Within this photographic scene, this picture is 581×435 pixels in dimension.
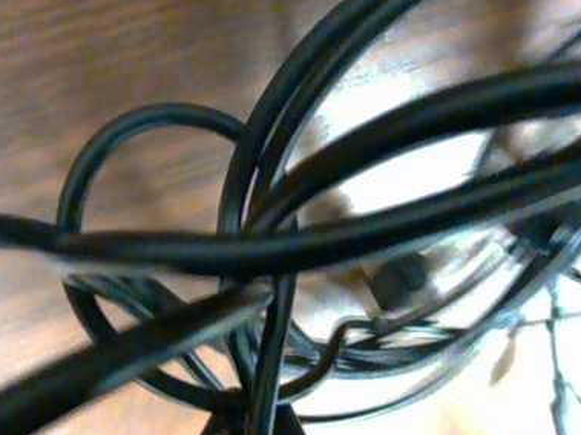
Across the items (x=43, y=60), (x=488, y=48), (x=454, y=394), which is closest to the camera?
(x=43, y=60)

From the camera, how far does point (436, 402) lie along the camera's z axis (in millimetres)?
189

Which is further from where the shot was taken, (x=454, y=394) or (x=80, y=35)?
(x=454, y=394)

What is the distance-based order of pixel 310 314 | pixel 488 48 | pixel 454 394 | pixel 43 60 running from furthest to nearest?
pixel 454 394, pixel 310 314, pixel 488 48, pixel 43 60

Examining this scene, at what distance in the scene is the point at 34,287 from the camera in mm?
97

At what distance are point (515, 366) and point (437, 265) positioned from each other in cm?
9.0

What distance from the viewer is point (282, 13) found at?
0.088 m

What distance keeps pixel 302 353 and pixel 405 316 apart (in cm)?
3.7

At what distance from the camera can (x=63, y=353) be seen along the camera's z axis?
0.356 ft

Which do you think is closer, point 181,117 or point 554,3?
point 181,117

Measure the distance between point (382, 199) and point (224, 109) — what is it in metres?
0.046

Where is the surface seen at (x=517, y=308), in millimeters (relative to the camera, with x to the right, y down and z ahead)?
(69, 28, 153)

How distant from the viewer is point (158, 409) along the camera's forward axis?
0.131 metres

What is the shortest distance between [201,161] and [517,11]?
7.3cm

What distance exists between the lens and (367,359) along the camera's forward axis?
0.431 ft

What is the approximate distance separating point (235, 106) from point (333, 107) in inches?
0.81

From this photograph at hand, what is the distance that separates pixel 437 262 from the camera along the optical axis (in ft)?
0.448

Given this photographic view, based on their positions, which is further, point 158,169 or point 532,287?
point 532,287

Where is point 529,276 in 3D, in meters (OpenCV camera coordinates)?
(0.068, 0.017, 0.145)

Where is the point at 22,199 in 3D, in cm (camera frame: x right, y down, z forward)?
(-4.8, -0.3, 8.7)

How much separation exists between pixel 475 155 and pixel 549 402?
0.168 m

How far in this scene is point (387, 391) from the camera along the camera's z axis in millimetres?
169

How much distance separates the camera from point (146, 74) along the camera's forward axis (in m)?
0.084
